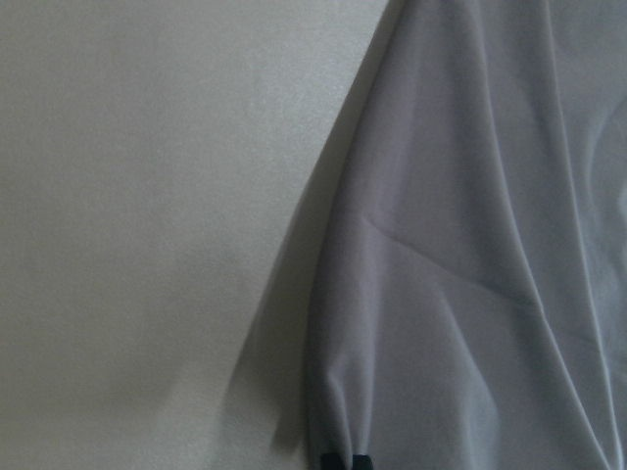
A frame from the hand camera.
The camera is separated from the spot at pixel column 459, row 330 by 23 centimeters.
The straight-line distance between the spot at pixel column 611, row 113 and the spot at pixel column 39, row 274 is 35 centimeters.
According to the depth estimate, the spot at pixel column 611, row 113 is 31 centimeters from the camera.
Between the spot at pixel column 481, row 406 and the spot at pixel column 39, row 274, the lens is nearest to the spot at pixel column 39, row 274.
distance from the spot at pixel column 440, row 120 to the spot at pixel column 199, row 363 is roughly 16 centimeters
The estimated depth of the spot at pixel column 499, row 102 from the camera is 25 centimeters.
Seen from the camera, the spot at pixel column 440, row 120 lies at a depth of 22 centimeters.
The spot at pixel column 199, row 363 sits 16 centimeters from the camera.
